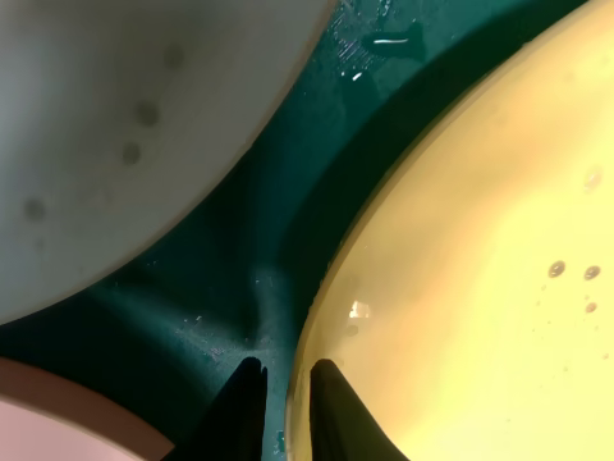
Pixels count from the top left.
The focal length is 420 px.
how far behind the white plate at column 18, row 167, depth-wise, is the yellow-green plate at column 517, row 256? A rough figure will do. Answer in a sentence.
=> It's 25 mm farther away.
Under 63 mm from the camera, the wet turquoise tray at column 248, row 231? Answer yes or no.
=> no
is pixel column 457, row 384 further away than 200 mm from cam
Answer yes or no.
=> no
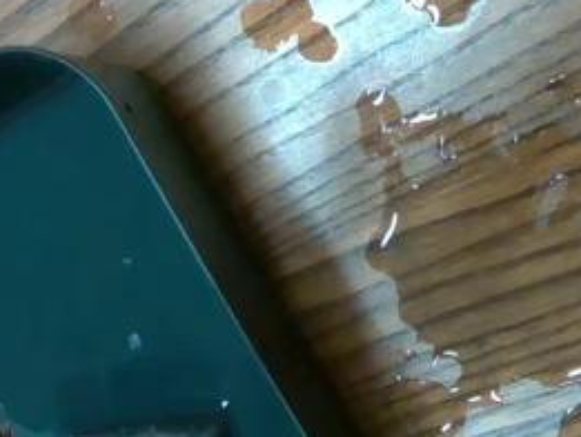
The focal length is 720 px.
how far behind pixel column 281, row 342, depth-wise, is pixel column 152, row 424? A rough figure will do. Answer in a sentence.
=> It's 33 mm farther away.
Under 470 mm from the camera, the small puddle at column 517, row 246? Answer yes or no.
=> yes
is pixel column 392, row 201 further away than 100 mm from cam
Answer yes or no.
=> yes
